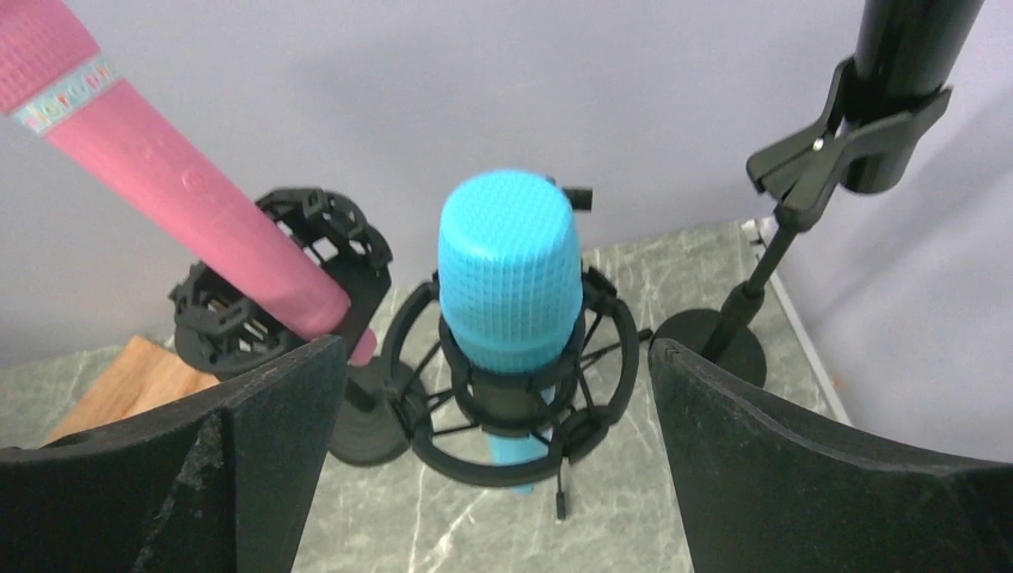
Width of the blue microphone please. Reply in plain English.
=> 4.1 cm, roughly.
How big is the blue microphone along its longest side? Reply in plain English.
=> About 6.6 cm, I think.
